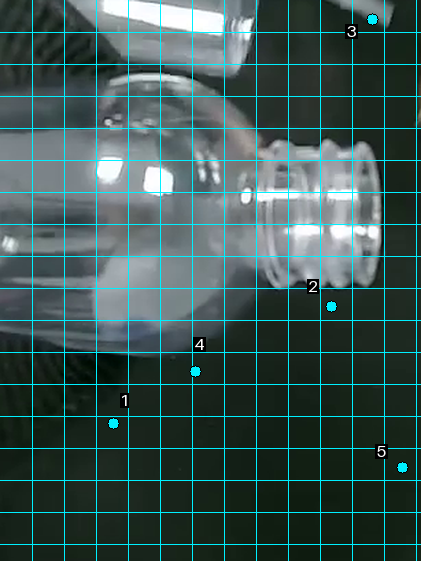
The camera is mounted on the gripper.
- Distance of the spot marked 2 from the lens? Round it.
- 19 centimetres, roughly.
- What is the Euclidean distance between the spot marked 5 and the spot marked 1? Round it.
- 9 centimetres or so.
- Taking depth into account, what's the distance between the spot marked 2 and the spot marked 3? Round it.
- About 9 centimetres, straight-line.
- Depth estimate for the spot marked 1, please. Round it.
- Depth: 21 centimetres.
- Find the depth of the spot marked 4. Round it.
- About 20 centimetres from the camera.
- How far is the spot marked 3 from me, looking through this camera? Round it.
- Roughly 18 centimetres from the viewpoint.
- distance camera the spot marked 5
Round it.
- Roughly 19 centimetres.
